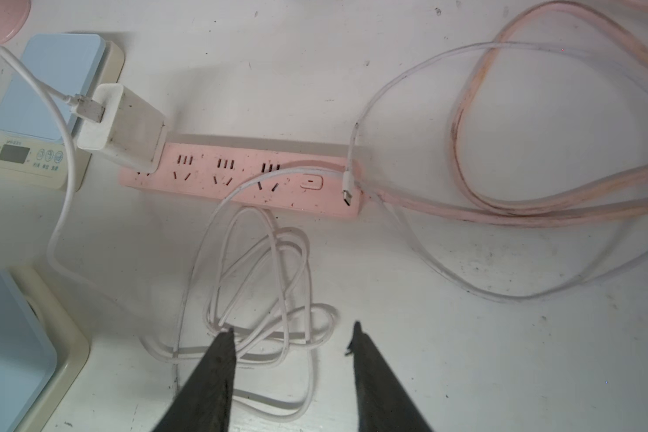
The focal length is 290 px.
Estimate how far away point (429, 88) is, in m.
0.257
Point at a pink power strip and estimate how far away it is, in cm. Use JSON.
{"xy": [205, 171], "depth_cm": 26.1}
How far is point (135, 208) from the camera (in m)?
0.305
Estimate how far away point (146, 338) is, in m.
0.266
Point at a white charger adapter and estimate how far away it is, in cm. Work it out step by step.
Position in the image: (126, 137)
Edge pixels: (113, 161), (138, 95)
Apparent size = √((138 − 113)² + (161 − 95)²) = 71 px
Real size ≈ 5.4 cm
Distance from the camera = focal length × real size ÷ apparent size = 290 × 5.4 ÷ 71 = 22.1 cm
